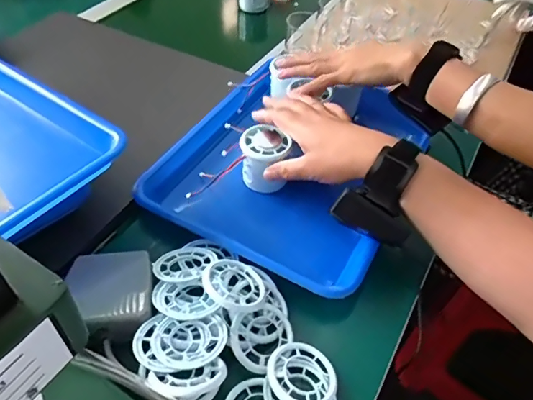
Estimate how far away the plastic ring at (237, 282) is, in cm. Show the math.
Opposite edges: (202, 286), (265, 286)
Actual size ≈ 5.4 cm
Apparent size = 265 − 202 = 63 px
Focal length ≈ 450 px
Distance = focal length × actual size / apparent size = 450 × 5.4 / 63 = 38.6 cm
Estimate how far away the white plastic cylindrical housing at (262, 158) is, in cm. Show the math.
Opposite edges: (264, 124), (264, 193)
Actual size ≈ 7.8 cm
Apparent size = 193 − 124 = 69 px
Distance = focal length × actual size / apparent size = 450 × 7.8 / 69 = 50.9 cm
